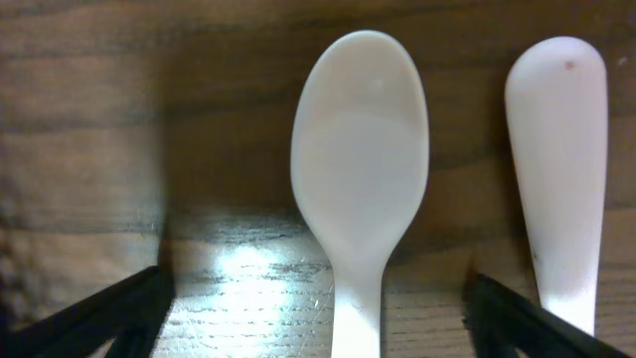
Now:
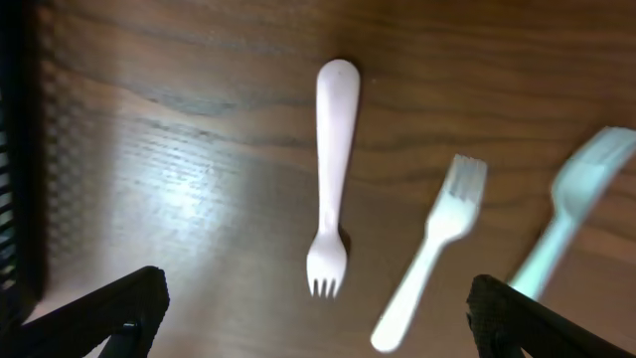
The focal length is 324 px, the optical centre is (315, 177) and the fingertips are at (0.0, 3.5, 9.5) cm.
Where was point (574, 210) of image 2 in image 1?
out of view
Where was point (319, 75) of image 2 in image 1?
[512, 80]
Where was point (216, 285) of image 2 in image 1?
out of view
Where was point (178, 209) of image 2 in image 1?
out of view
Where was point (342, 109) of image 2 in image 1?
[585, 132]
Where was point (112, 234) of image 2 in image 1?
out of view
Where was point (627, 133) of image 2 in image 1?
out of view
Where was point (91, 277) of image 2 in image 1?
out of view
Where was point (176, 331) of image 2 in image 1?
out of view
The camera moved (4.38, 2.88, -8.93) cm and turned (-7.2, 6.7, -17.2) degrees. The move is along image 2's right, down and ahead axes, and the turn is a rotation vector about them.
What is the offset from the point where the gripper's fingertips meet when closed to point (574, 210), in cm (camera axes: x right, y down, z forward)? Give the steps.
Match in image 1: out of view, so can't triangulate
Estimated depth ≈ 19.6 cm
Right of the camera ≈ 16.0 cm
Down from the camera ≈ 2.0 cm
From the fingertips = (right, down, depth) - fingertips = (16.0, 2.0, 19.6) - (0.0, 3.5, 9.5) = (16.0, -1.5, 10.1) cm
If I closed now, would that point be between the fingertips? no
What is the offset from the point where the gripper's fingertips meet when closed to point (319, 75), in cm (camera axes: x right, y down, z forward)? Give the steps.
Match in image 1: (512, 80)
Lens distortion: small
With the camera's turn undone = (512, 80) rotated by (7.2, -6.7, 17.2) degrees = (494, 99)
Parallax in x = 494 - 319 = 175 px
Pixels from centre = 494 - 315 = 179 px
Depth = (focal length · move right - pixels from centre · move ahead) / parallax = (324 · 4.38 - 179 · (-8.93)) / 175 = (1419.12 - (-1598.47)) / 175 = 3017.59 / 175 = 17.2 cm
Right of the camera = (x - centre x) · depth / focal length = (319 - 315) · 17.2 / 324 = 0.2 cm
Down from the camera = (y - centre y) · depth / focal length = (75 - 177) · 17.2 / 324 = -5.4 cm
From the fingertips = (right, down, depth) - fingertips = (0.2, -5.4, 17.2) - (0.0, 3.5, 9.5) = (0.2, -8.9, 7.7) cm
If I closed now, would that point be between the fingertips? no
